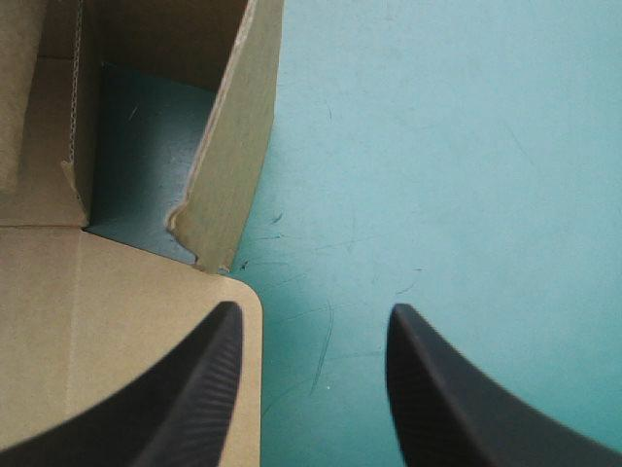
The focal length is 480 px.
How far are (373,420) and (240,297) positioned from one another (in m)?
0.099

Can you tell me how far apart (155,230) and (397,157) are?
14.5 cm

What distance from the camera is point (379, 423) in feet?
0.866

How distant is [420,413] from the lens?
0.301 ft

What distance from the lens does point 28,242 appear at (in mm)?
254

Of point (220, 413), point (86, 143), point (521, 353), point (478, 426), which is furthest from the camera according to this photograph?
point (521, 353)

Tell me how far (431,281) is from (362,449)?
0.099 meters

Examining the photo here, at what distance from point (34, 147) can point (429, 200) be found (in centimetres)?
22.3

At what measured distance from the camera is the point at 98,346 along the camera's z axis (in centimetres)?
25.1

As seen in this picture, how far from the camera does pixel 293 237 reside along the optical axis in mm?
274

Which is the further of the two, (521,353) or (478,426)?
(521,353)

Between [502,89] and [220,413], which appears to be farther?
[502,89]

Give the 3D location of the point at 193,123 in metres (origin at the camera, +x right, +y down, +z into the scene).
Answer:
(-0.067, -0.050, 0.277)

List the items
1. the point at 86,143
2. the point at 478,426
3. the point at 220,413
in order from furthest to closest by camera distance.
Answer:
1. the point at 86,143
2. the point at 220,413
3. the point at 478,426

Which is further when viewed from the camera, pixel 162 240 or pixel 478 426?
pixel 162 240

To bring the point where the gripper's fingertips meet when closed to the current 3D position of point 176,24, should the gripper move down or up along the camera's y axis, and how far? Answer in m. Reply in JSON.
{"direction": "up", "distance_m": 0.119}

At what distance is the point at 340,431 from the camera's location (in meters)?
0.261

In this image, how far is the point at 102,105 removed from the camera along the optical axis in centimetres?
27.1

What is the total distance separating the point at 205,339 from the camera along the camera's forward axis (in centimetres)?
9.7

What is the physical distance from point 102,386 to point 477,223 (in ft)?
0.742

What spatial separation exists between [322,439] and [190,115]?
0.194m

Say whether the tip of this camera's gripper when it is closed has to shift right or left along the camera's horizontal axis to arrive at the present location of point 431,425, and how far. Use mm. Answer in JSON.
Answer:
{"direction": "right", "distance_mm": 20}

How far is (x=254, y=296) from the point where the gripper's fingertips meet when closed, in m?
0.146

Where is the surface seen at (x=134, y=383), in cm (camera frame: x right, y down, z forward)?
(-3.0, 2.9, 8.2)

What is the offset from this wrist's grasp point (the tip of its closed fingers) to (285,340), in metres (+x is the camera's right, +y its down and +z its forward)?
(-0.015, 0.039, 0.142)

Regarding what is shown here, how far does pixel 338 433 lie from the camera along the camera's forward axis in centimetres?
26.1

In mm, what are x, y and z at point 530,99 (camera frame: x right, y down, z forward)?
(139, -70, 306)
